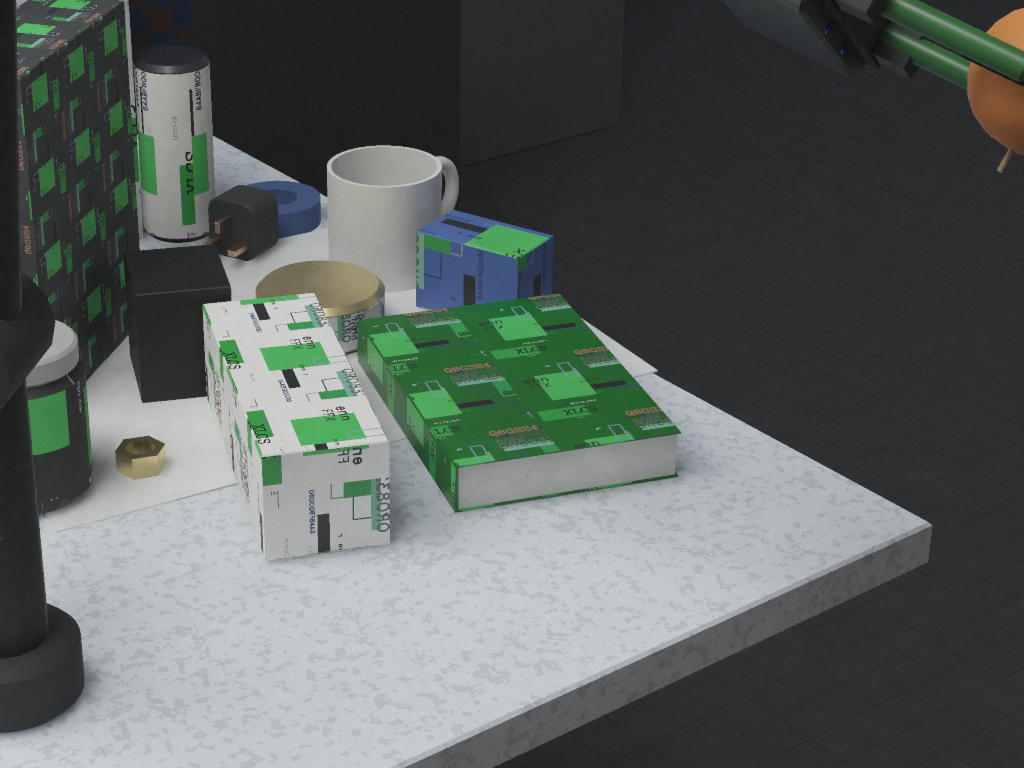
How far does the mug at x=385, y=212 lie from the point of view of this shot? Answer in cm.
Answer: 147 cm
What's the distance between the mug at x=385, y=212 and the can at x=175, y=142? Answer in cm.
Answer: 17 cm
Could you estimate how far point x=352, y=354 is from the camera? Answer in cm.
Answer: 141 cm
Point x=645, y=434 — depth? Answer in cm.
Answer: 126 cm
